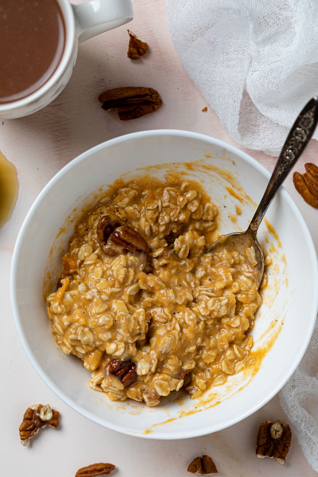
<question>What's the depth of the point at (239,19) in this frame in mm? No need to be exact. Don't use digits.</question>
<answer>three hundred fifty-three millimetres</answer>
<question>what is distance between the spoon bowl at (243,248) and the creamy orange oats at (153,295)
(Unit: mm) No need to be exact. Don't use digits.</question>
<answer>fifty-six millimetres</answer>
<question>Q: distance between the point at (219,361) and the point at (226,319) in mm? No need to be exact. Don't use digits.</question>
<answer>twenty-three millimetres</answer>
<question>At what distance from the camera does the creamy orange oats at (153,295) appear in mm? No need to be exact. Don't use digits.</question>
<answer>three hundred thirty-five millimetres</answer>
